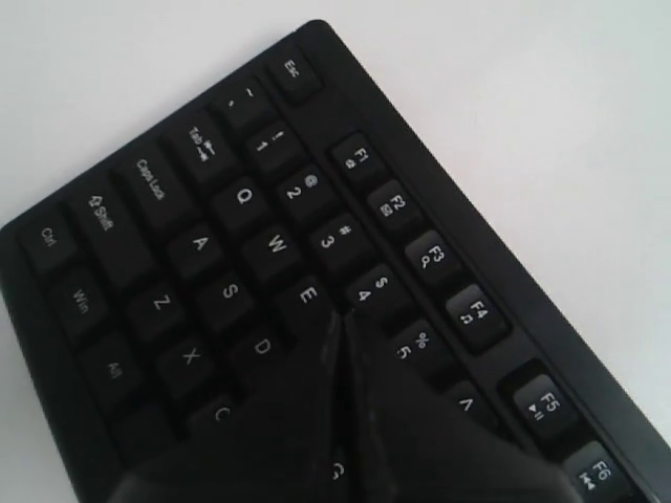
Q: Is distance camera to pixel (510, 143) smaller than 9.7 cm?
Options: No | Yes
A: No
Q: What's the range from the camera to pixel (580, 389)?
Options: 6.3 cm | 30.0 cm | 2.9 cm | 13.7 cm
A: 13.7 cm
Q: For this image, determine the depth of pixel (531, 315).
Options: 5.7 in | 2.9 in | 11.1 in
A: 5.7 in
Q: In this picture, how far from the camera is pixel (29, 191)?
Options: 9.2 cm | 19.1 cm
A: 19.1 cm
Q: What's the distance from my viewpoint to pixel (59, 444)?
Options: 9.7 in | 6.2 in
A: 6.2 in
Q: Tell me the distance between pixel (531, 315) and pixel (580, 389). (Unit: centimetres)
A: 2.2 cm
